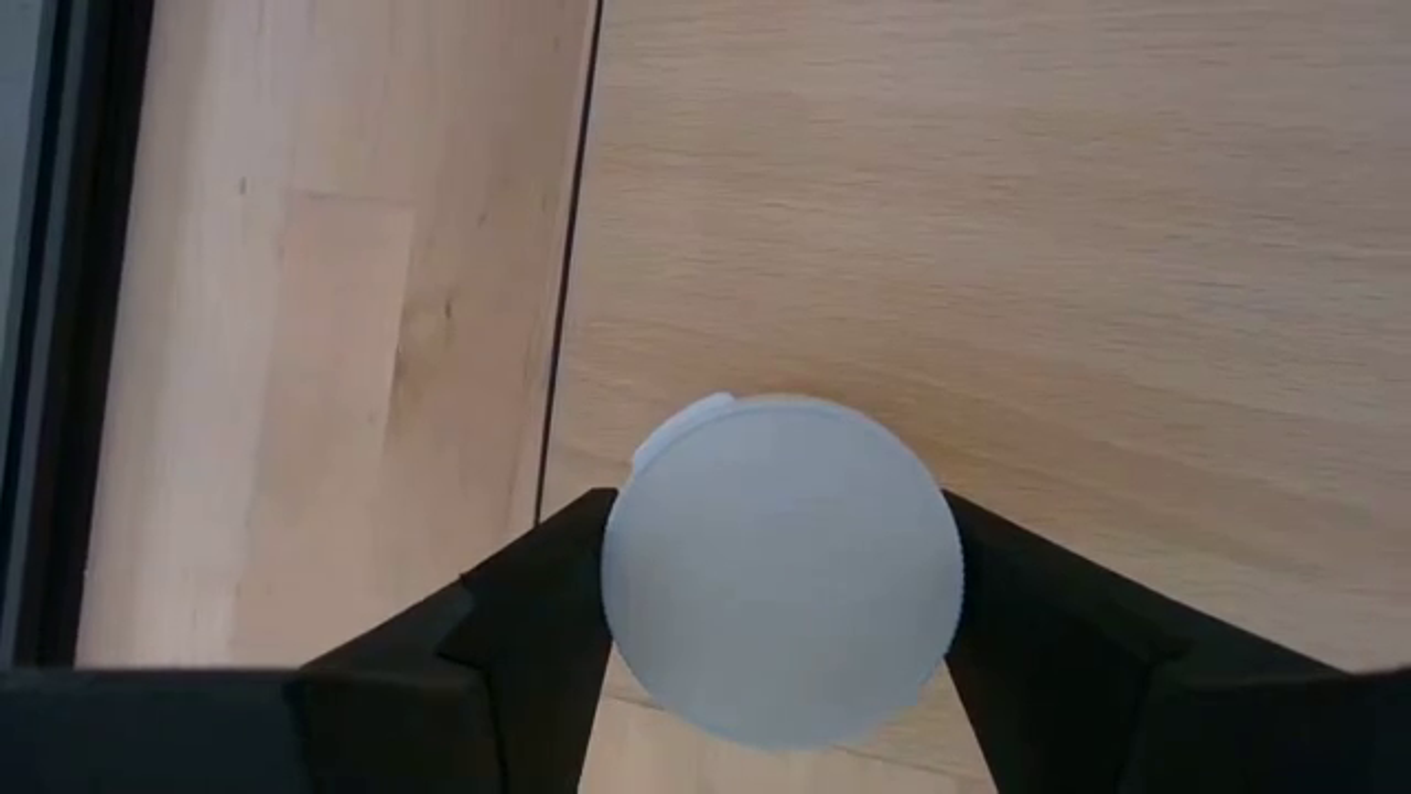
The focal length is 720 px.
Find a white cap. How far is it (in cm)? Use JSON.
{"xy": [785, 572], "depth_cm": 8.5}
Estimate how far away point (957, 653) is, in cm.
9.7
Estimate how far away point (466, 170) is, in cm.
21.7
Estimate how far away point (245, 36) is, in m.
0.234
